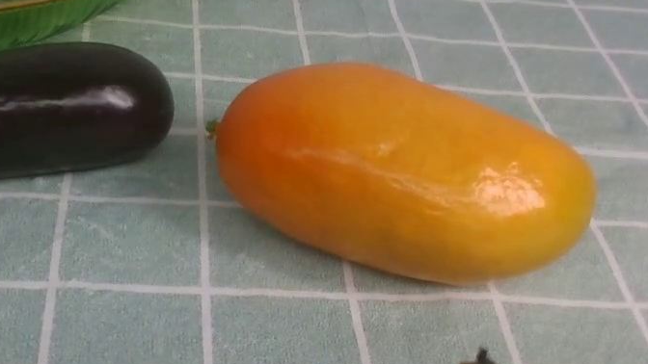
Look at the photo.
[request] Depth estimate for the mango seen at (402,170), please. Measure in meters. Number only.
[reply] 0.265
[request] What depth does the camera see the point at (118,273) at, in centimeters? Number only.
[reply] 27.6
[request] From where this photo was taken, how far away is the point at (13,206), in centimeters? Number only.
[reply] 29.0
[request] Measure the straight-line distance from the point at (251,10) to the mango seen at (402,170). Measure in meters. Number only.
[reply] 0.179
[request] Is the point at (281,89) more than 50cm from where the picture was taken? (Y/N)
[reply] N
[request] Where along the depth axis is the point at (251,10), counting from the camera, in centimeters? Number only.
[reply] 41.5
